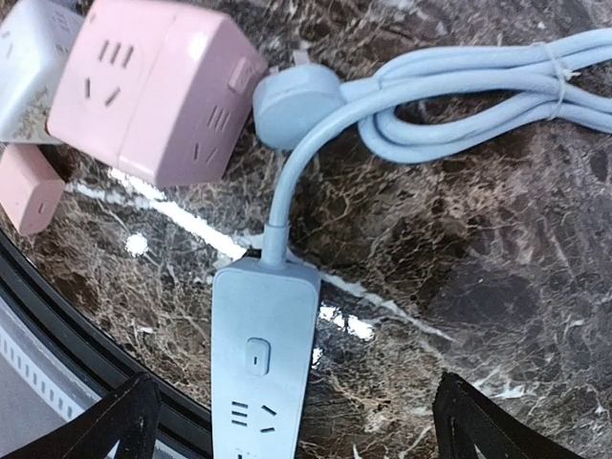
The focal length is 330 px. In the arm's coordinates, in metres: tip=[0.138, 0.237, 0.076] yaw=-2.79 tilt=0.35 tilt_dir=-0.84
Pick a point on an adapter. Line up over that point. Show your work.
Adapter: pixel (264, 305)
Spot straight below the gripper: (309, 347)
Error right in the picture ≈ -0.018 m
Error up in the picture ≈ 0.017 m
Picture right, in the arm's axes = (cos(yaw), sin(yaw)) = (cos(-2.79), sin(-2.79)) = (-0.939, -0.344)
Picture up, in the arm's axes = (-sin(yaw), cos(yaw)) = (0.344, -0.939)
Move = error right × picture right + error up × picture up = -0.018 × (-0.939, -0.344) + 0.017 × (0.344, -0.939) = (0.023, -0.010) m
Goal = tip + move = (0.138, 0.237) + (0.023, -0.010) = (0.161, 0.227) m
Distance to move = √(0.023² + (-0.010)²) = 0.025 m
Lined up before moving (within 0.02 m)? 0.025 ≥ 0.02, so no
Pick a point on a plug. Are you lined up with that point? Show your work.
Plug: pixel (151, 100)
Spot straight below the gripper: (309, 347)
Error right in the picture ≈ -0.044 m
Error up in the picture ≈ 0.091 m
Picture right, in the arm's axes = (cos(yaw), sin(yaw)) = (cos(-2.79), sin(-2.79)) = (-0.939, -0.344)
Picture up, in the arm's axes = (-sin(yaw), cos(yaw)) = (0.344, -0.939)
Move = error right × picture right + error up × picture up = -0.044 × (-0.939, -0.344) + 0.091 × (0.344, -0.939) = (0.073, -0.070) m
Goal = tip + move = (0.138, 0.237) + (0.073, -0.070) = (0.211, 0.167) m
Distance to move = √(0.073² + (-0.070)²) = 0.101 m
Lined up (within 0.02 m)? 0.101 ≥ 0.02, so no
